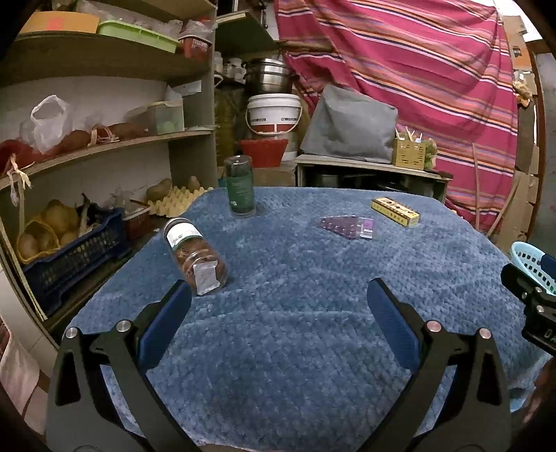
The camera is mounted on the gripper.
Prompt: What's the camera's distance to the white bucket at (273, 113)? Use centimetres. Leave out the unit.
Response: 103.0

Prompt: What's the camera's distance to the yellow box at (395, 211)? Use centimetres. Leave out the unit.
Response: 43.5

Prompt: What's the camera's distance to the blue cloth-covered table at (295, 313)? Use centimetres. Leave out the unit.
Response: 21.7

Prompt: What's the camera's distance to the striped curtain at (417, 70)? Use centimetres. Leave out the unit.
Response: 88.4

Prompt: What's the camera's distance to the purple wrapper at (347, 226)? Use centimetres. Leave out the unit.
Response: 39.8

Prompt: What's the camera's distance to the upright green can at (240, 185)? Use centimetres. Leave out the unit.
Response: 42.8

